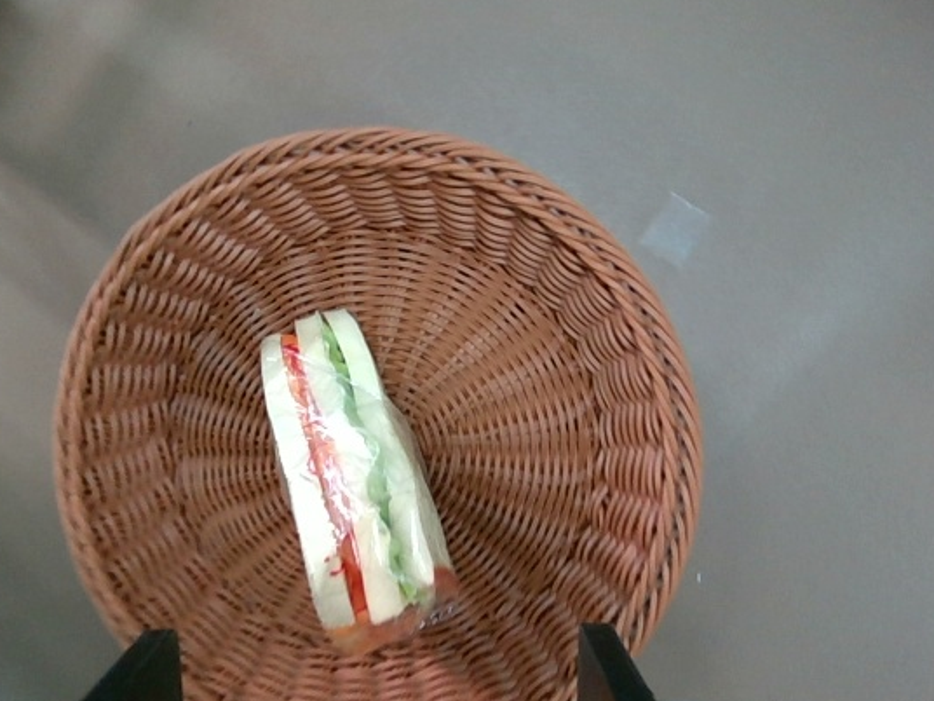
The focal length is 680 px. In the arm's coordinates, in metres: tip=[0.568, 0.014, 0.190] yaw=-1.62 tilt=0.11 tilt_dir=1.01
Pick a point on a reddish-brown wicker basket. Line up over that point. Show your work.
Reddish-brown wicker basket: at (560, 414)
Spot straight below the gripper: (414, 500)
Offset right in the image: about 0.063 m
Offset up in the image: about 0.020 m
Image right, in the arm's axes = (cos(yaw), sin(yaw)) = (cos(-1.62), sin(-1.62)) = (-0.049, -0.999)
Image up, in the arm's axes = (-sin(yaw), cos(yaw)) = (0.999, -0.049)
Move = offset right * image right + offset up * image up = 0.063 * (-0.049, -0.999) + 0.020 * (0.999, -0.049) = (0.017, -0.064) m
Target = tip + move = (0.568, 0.014) + (0.017, -0.064) = (0.585, -0.050) m
Length of the move = sqrt(0.017^2 + (-0.064)^2) = 0.066 m
Lined up before the move (within 0.02 m)? 0.066 >= 0.02, so no
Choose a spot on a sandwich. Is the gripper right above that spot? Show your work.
Sandwich: at (352, 483)
Spot straight below the gripper: (414, 500)
Offset right in the image: about -0.024 m
Offset up in the image: about 0.006 m
Image right, in the arm's axes = (cos(yaw), sin(yaw)) = (cos(-1.62), sin(-1.62)) = (-0.049, -0.999)
Image up, in the arm's axes = (-sin(yaw), cos(yaw)) = (0.999, -0.049)
Move = offset right * image right + offset up * image up = -0.024 * (-0.049, -0.999) + 0.006 * (0.999, -0.049) = (0.007, 0.024) m
Target = tip + move = (0.568, 0.014) + (0.007, 0.024) = (0.575, 0.038) m
Length of the move = sqrt(0.007^2 + 0.024^2) = 0.025 m
Lined up (within 0.02 m)? 0.025 >= 0.02, so no
